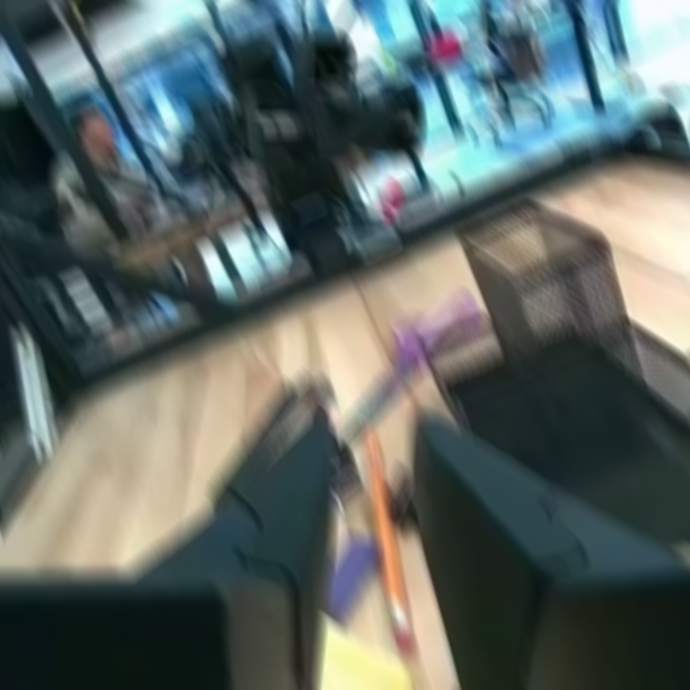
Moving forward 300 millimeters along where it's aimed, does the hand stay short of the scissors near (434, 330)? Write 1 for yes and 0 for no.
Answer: 1
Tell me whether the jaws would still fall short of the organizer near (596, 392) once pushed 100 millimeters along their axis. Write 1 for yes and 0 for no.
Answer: 1
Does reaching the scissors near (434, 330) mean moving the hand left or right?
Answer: Right
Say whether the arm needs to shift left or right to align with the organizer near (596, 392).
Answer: Right
